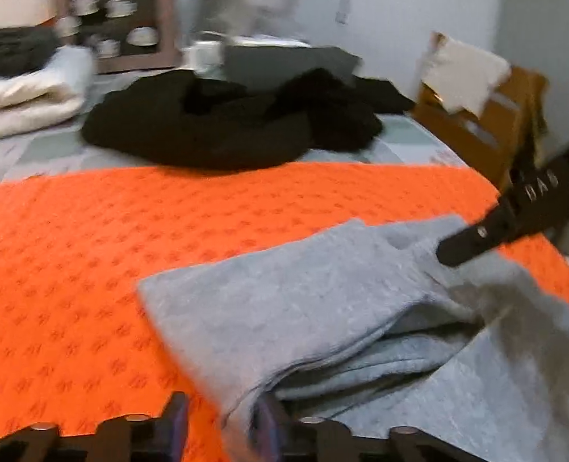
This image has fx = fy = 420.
Roughly how far is the orange mat at <3, 301> from the wooden chair at <480, 131> in the actual scene? Roughly is fine.
Answer: ~44 in
Roughly how far is the surface at <2, 250> from the grey knit garment at <372, 318> in the actual scene? Roughly is fine.
Answer: ~12 in
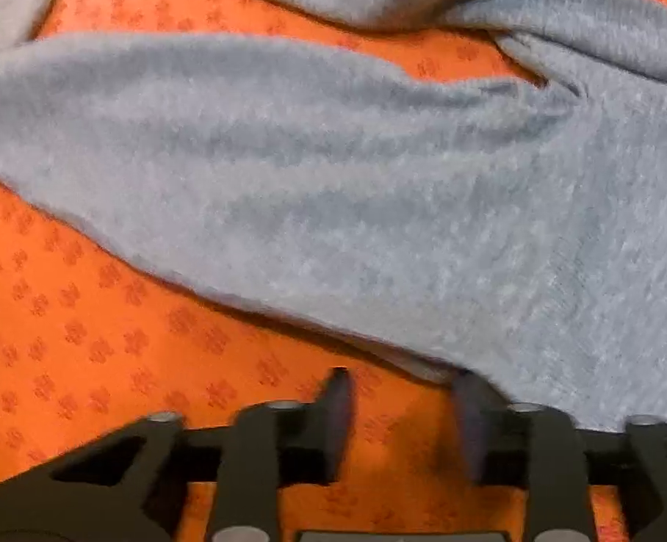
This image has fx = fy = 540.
Roughly how far is the orange patterned table cover at <51, 330> from the grey knit garment at <418, 169> in the actual scene? Roughly is fine.
Answer: ~7 in
Roughly how far is the surface at <521, 442> from the surface at <525, 142> in the actual scene? Roughly is fine.
Answer: ~6 in
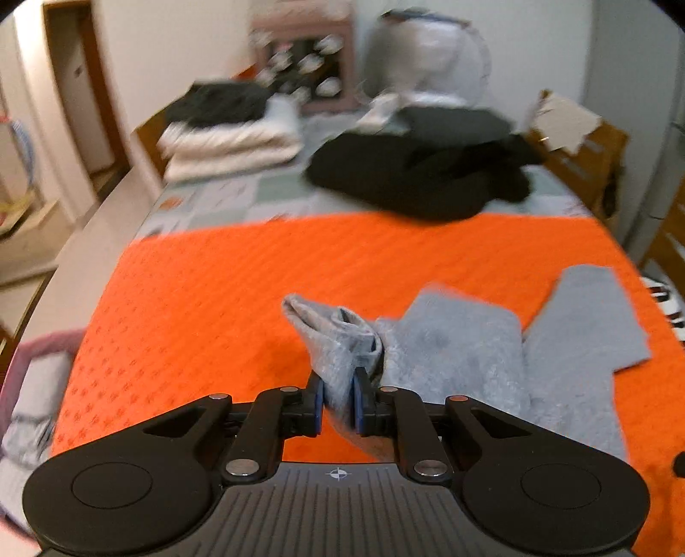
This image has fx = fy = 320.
Roughly how far is the surface at <103, 101> from the surface at <118, 245> in the actual scene? Roughly is fine.
Answer: ~80 in
Roughly how far is the surface at <164, 361> from the surface at <194, 494> in the actual scene? Roughly is fine.
Answer: ~11 in
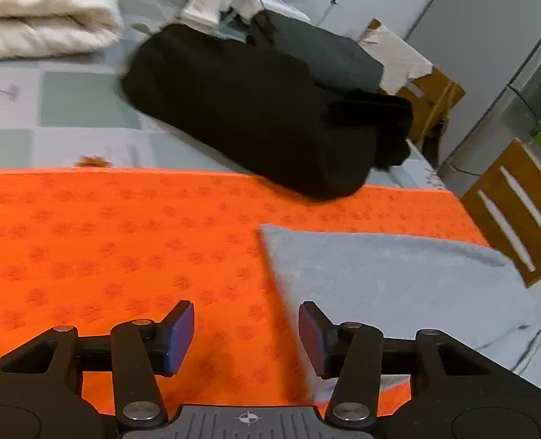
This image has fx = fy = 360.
Roughly how far is the surface at <384, 355> from the pale checked tablecloth at <13, 115> in the actual scene? Roughly is fine.
Answer: ~12 in
Roughly how far is the surface at <372, 313> from the surface at <510, 332> in the actual scene? Roughly is fine.
Answer: ~10 in
